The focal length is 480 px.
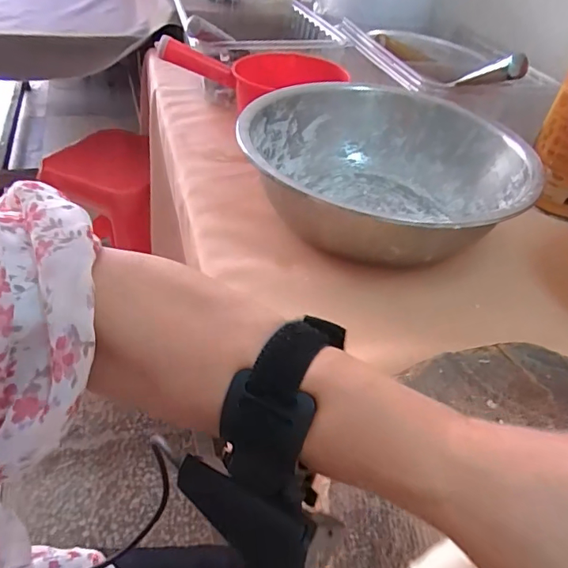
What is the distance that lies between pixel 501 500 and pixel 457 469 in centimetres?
1.5

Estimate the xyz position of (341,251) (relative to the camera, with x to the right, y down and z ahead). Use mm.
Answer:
(63, -35, 525)

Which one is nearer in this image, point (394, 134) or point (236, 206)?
point (236, 206)

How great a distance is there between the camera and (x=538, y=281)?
0.564 meters

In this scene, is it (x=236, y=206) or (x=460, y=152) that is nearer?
(x=236, y=206)

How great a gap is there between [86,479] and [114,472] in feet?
0.187

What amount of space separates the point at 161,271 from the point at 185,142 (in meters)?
0.559

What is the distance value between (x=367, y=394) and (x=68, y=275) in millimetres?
126

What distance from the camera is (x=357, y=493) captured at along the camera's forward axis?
11.85 inches

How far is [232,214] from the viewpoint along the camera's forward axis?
0.586 m

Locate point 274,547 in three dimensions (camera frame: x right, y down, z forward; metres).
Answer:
(-0.004, 0.107, 0.197)

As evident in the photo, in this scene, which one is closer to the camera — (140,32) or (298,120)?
(298,120)

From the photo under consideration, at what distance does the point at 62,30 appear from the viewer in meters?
1.113

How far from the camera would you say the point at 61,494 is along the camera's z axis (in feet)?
3.302

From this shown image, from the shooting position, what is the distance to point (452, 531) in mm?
158

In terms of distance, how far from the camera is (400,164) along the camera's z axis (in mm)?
707

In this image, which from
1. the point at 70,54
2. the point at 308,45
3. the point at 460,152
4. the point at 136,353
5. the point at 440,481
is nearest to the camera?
the point at 440,481

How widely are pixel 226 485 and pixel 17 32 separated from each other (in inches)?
46.66

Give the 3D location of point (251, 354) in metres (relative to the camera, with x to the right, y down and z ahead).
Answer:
(-0.013, 0.029, 0.198)

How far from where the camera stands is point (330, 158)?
0.701 metres

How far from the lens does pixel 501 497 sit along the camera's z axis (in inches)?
6.05

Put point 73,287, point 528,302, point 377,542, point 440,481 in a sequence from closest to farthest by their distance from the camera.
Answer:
point 440,481, point 73,287, point 377,542, point 528,302

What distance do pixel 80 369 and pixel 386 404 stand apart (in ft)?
0.396
